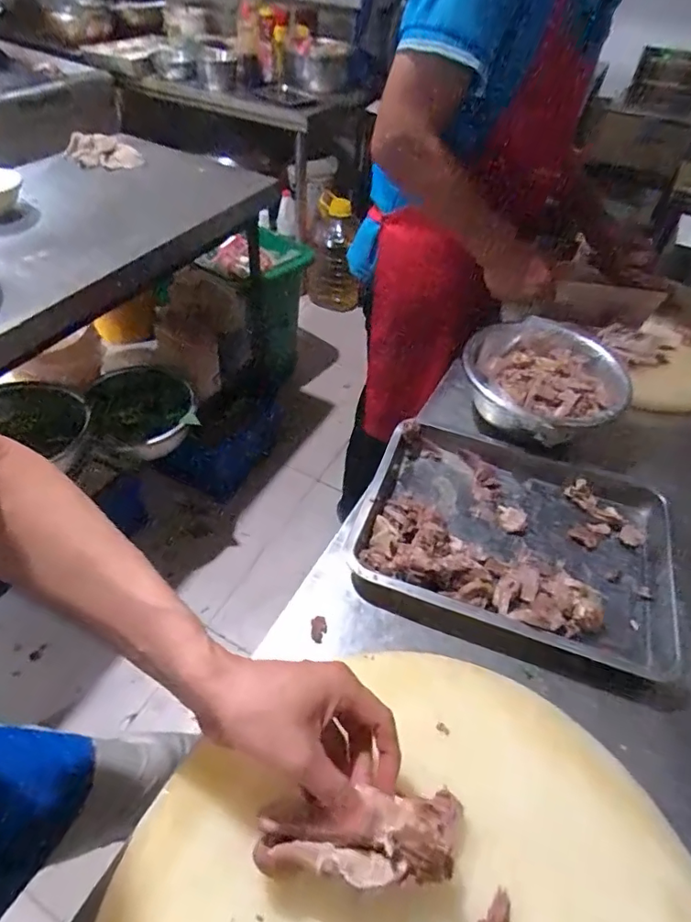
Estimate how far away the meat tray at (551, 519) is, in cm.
66.6
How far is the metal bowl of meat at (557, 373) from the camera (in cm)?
80.5
